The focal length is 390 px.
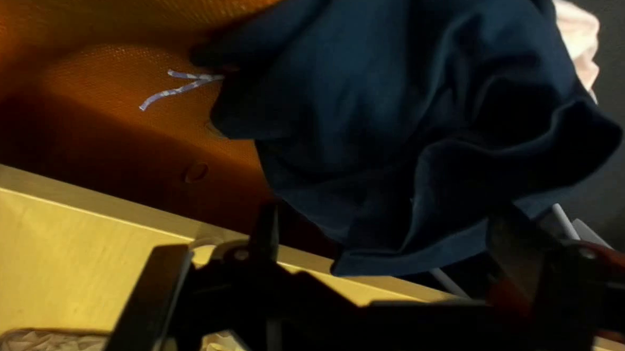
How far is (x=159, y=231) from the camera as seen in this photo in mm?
365

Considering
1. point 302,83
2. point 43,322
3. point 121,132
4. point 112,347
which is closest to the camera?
point 112,347

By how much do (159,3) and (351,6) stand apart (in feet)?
0.410

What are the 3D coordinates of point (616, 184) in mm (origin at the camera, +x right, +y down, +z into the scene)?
(1193, 34, 1509)

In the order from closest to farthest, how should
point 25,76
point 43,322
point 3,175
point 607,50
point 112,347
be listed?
point 112,347 < point 3,175 < point 43,322 < point 25,76 < point 607,50

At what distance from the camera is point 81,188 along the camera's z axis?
0.352m

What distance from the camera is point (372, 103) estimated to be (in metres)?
0.259

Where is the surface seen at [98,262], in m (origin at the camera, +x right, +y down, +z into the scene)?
(-0.204, 0.083, 0.373)

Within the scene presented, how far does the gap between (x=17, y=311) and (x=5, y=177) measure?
0.156m

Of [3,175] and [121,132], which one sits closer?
[3,175]

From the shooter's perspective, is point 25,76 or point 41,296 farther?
point 25,76

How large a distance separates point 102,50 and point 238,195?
31.9 centimetres

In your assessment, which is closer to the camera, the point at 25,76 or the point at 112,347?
the point at 112,347

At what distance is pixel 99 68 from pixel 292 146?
0.425 metres

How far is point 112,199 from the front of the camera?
36.2 centimetres

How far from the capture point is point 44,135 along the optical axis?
60.6 centimetres

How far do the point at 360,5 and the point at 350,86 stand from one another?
4.9cm

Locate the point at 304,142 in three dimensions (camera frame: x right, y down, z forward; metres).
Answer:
(-0.006, -0.023, 0.278)

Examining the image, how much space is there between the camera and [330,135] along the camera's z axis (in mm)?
269

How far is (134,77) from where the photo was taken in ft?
1.902

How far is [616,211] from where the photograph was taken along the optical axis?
5.284ft

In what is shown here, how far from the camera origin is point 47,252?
0.356m

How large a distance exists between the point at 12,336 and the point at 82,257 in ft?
0.415
